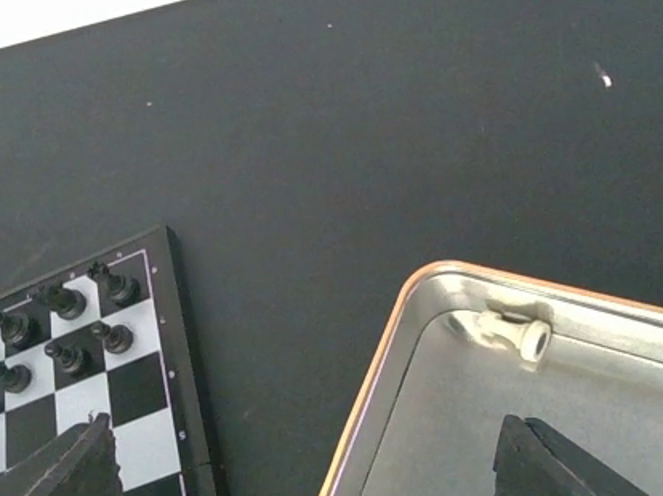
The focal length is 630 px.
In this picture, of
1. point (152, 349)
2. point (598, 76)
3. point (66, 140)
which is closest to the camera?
point (152, 349)

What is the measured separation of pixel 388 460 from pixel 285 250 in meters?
0.124

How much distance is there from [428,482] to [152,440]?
129mm

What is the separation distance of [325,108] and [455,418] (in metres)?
0.200

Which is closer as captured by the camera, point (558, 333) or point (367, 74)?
point (558, 333)

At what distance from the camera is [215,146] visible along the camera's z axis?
1.295ft

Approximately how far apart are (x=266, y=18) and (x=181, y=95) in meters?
0.082

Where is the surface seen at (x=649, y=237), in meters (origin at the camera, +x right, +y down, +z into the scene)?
(0.144, -0.005, 0.294)

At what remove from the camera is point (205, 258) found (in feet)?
1.166

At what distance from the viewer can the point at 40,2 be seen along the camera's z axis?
50.2 cm

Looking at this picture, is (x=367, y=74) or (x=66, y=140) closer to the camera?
(x=367, y=74)

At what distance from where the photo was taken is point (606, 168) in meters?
0.315

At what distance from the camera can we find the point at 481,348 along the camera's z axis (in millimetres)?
288

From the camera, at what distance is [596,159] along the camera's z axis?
31.9 cm

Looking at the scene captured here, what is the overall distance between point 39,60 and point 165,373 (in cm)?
33.0

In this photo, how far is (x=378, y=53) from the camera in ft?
1.292

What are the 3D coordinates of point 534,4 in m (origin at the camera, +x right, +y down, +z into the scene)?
(0.120, -0.146, 0.378)

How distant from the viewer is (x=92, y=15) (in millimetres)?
514

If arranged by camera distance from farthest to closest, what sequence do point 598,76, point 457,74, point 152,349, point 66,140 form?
point 66,140 > point 457,74 > point 598,76 > point 152,349

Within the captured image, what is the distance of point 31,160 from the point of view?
43.9 cm

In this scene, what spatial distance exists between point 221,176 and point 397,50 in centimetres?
13.4

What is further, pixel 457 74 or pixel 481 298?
pixel 457 74

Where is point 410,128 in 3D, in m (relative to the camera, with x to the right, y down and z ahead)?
(0.044, -0.068, 0.359)
